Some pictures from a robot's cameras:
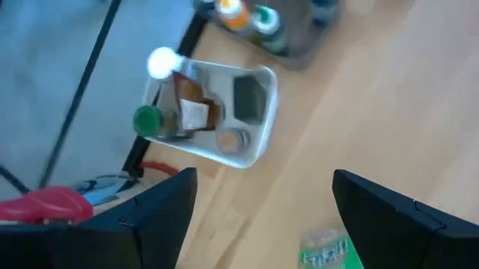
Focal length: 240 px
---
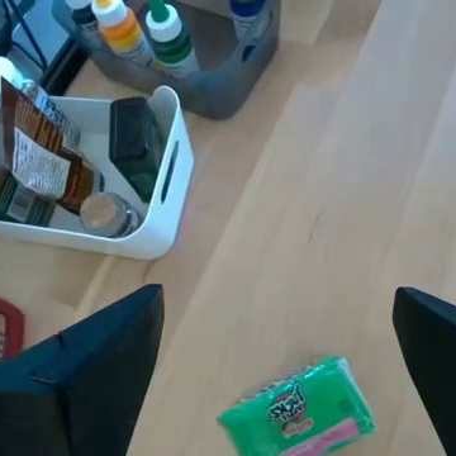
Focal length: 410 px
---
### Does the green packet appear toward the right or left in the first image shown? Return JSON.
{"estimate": "right"}

